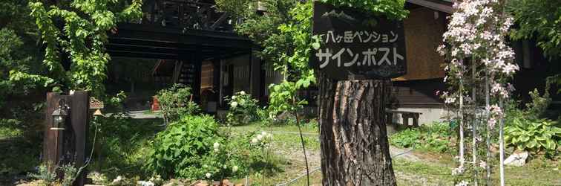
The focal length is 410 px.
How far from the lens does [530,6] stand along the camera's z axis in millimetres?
7895

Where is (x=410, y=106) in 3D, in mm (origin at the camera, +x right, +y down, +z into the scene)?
(4287, 452, 13656)

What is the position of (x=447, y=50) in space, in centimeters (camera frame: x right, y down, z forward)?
(172, -44, 429)

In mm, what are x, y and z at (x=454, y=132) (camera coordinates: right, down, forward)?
(2047, 467, 4879)

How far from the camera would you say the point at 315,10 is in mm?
3338

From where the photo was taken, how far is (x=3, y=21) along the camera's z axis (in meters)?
12.5

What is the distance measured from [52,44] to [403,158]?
6571mm

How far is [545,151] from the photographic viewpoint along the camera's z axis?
26.3ft

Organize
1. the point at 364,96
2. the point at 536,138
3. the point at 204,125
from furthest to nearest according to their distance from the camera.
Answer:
1. the point at 536,138
2. the point at 204,125
3. the point at 364,96

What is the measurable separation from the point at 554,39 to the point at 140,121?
9.60 metres

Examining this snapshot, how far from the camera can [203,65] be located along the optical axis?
24.2m

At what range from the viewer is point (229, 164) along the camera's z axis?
238 inches

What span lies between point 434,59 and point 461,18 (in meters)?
9.35

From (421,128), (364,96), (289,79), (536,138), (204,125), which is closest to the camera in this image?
(364,96)

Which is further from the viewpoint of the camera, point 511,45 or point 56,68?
point 511,45

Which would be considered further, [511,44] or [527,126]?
[511,44]

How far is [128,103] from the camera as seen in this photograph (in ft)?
121

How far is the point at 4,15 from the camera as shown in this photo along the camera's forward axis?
1201 centimetres

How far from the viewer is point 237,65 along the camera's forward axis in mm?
20125

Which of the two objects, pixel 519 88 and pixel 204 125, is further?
pixel 519 88

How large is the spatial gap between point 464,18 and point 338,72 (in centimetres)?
151

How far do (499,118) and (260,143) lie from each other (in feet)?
9.68

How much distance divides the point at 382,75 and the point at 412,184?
10.6 feet
